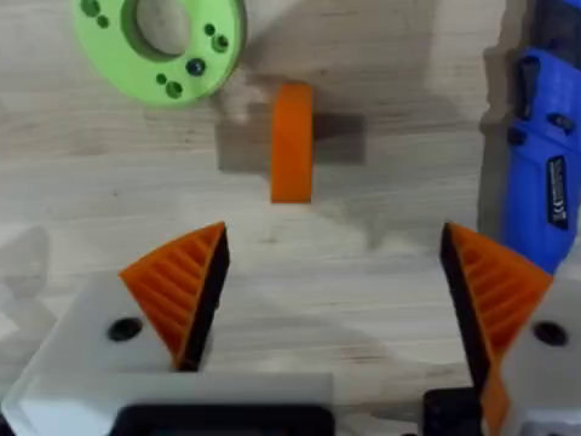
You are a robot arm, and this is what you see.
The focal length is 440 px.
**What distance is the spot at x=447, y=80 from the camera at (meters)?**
0.267 m.

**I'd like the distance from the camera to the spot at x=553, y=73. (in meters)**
Roughly 0.229 m.

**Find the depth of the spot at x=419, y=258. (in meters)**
Looks like 0.330 m.

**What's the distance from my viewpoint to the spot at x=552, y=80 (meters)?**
0.231 m or so.

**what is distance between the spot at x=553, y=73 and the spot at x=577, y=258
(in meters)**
I'd say 0.163 m.

